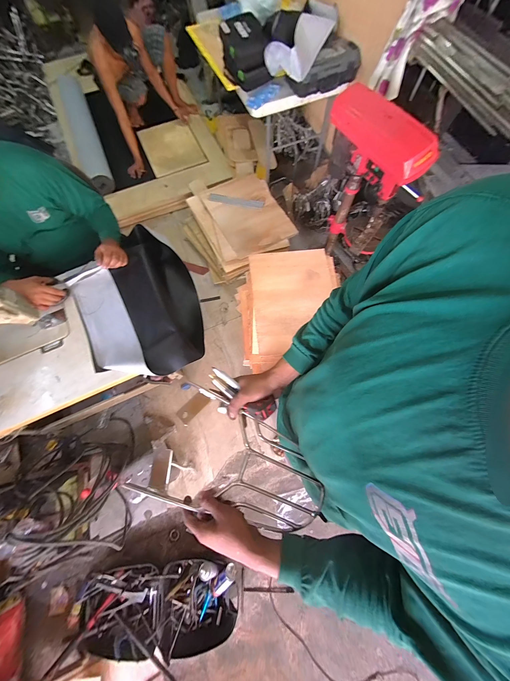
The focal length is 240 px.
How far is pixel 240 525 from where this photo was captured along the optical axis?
1.334ft

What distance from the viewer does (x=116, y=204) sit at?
193.3 centimetres

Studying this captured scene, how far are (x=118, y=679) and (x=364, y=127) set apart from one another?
277.3 centimetres

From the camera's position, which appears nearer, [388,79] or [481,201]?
[481,201]

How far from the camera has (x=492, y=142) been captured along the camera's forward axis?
1428 mm

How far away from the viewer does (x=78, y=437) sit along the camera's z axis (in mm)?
1400

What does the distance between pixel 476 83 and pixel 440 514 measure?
1.523 meters

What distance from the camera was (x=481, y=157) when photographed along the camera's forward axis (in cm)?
153.5

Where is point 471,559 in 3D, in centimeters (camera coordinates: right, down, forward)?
(15.7, 15.9, 17.6)

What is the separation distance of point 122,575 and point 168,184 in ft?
8.504

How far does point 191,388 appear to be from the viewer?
5.089 feet

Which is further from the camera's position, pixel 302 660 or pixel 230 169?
pixel 230 169

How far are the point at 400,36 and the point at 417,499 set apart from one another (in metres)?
1.750

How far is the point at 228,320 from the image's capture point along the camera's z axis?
1.709m

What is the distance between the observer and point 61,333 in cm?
90.2

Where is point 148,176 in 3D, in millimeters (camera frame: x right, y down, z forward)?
(-898, -1382, 2037)

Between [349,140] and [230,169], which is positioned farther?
[230,169]

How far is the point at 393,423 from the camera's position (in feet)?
0.712

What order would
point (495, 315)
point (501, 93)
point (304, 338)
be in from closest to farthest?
1. point (495, 315)
2. point (304, 338)
3. point (501, 93)

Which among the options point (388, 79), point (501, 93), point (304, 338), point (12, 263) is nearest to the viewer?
point (304, 338)

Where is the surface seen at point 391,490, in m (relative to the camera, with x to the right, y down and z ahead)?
(0.126, 0.137, 0.222)

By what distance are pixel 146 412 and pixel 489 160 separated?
265.1cm

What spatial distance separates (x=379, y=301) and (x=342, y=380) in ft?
0.306
